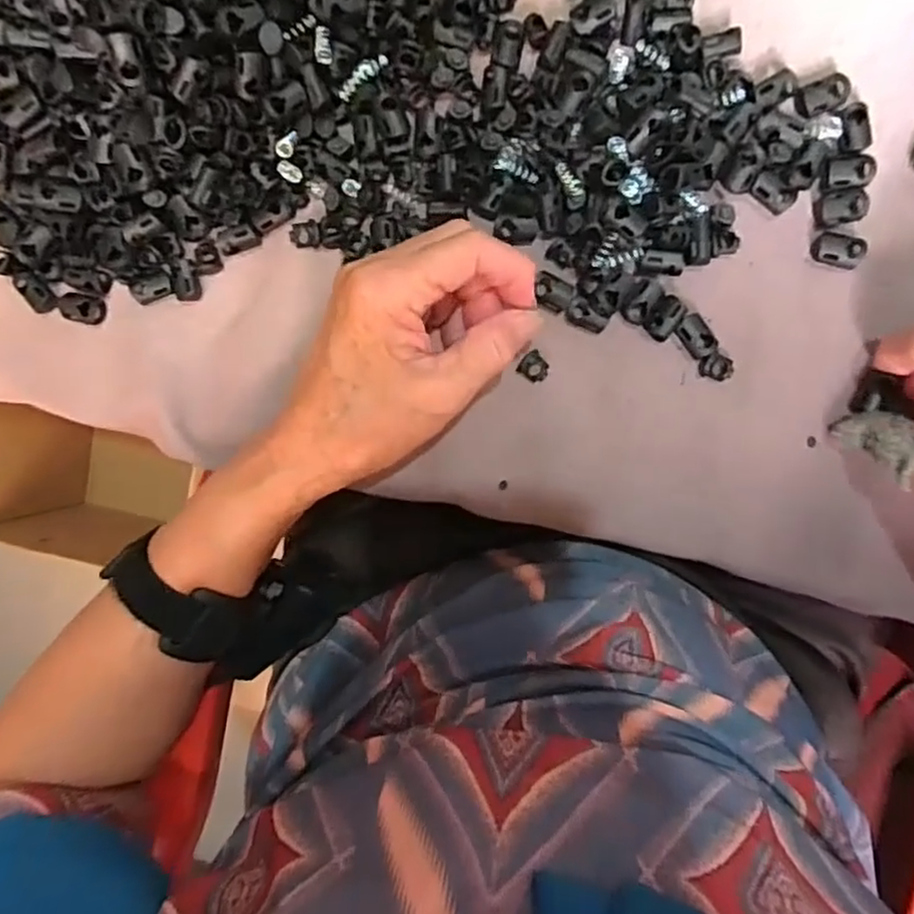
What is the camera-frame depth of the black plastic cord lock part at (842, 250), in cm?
29.9
